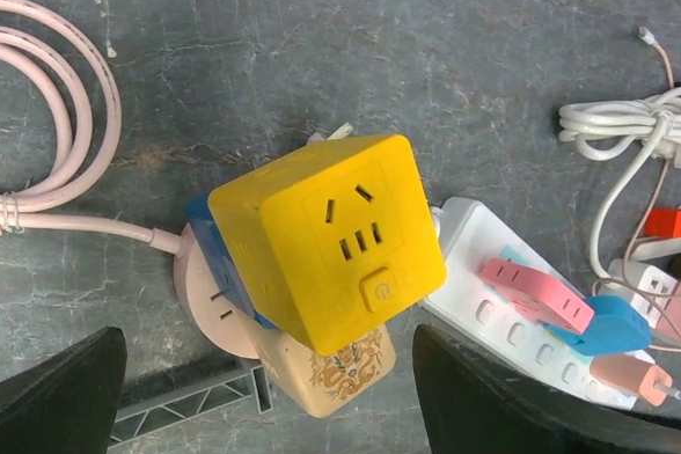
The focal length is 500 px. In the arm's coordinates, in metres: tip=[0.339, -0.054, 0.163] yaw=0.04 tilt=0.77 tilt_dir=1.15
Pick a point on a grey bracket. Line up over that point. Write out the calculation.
Grey bracket: at (147, 416)
Spot straight below the gripper: (161, 258)
Offset right in the image ~ -0.015 m
Offset up in the image ~ -0.092 m
Image right, in the arm's axes = (cos(yaw), sin(yaw)) = (cos(0.04), sin(0.04)) = (0.999, 0.040)
Image up, in the arm's axes = (-sin(yaw), cos(yaw)) = (-0.040, 0.999)
Move = offset right * image right + offset up * image up = -0.015 * (0.999, 0.040) + (-0.092) * (-0.040, 0.999) = (-0.011, -0.093) m
New position = tip + move = (0.339, -0.054) + (-0.011, -0.093) = (0.328, -0.147) m
Length of the move = sqrt((-0.011)**2 + (-0.093)**2) = 0.094 m
Lined up to begin with (within 0.02 m)? 0.094 >= 0.02, so no
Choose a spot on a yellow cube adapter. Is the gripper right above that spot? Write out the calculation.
Yellow cube adapter: at (321, 217)
Spot straight below the gripper: (161, 258)
Offset right in the image ~ 0.023 m
Offset up in the image ~ 0.034 m
Image right, in the arm's axes = (cos(yaw), sin(yaw)) = (cos(0.04), sin(0.04)) = (0.999, 0.040)
Image up, in the arm's axes = (-sin(yaw), cos(yaw)) = (-0.040, 0.999)
Move = offset right * image right + offset up * image up = 0.023 * (0.999, 0.040) + 0.034 * (-0.040, 0.999) = (0.022, 0.035) m
New position = tip + move = (0.339, -0.054) + (0.022, 0.035) = (0.361, -0.019) m
Length of the move = sqrt(0.022**2 + 0.035**2) = 0.041 m
Lined up (within 0.02 m)? 0.041 >= 0.02, so no
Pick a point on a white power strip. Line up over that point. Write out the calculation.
White power strip: at (478, 239)
Spot straight below the gripper: (161, 258)
Offset right in the image ~ 0.211 m
Offset up in the image ~ 0.003 m
Image right, in the arm's axes = (cos(yaw), sin(yaw)) = (cos(0.04), sin(0.04)) = (0.999, 0.040)
Image up, in the arm's axes = (-sin(yaw), cos(yaw)) = (-0.040, 0.999)
Move = offset right * image right + offset up * image up = 0.211 * (0.999, 0.040) + 0.003 * (-0.040, 0.999) = (0.211, 0.011) m
New position = tip + move = (0.339, -0.054) + (0.211, 0.011) = (0.550, -0.043) m
Length of the move = sqrt(0.211**2 + 0.011**2) = 0.211 m
Lined up to begin with (within 0.02 m)? 0.211 >= 0.02, so no
